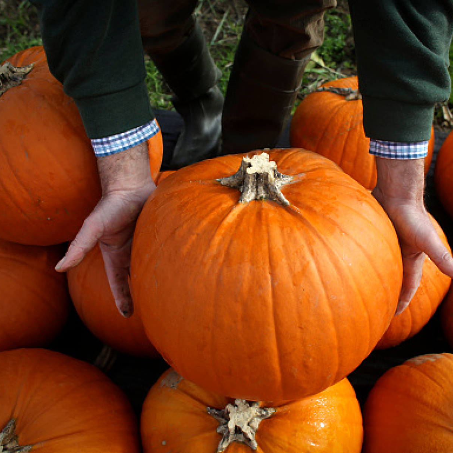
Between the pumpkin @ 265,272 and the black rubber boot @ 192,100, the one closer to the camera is the pumpkin.
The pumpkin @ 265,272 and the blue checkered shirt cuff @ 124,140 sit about 0.296 m from each other.
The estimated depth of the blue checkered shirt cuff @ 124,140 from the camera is 0.748 m.
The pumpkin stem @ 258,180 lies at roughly 0.630 m from the camera.
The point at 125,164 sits 0.756 m from the camera.
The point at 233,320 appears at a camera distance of 0.597 m.
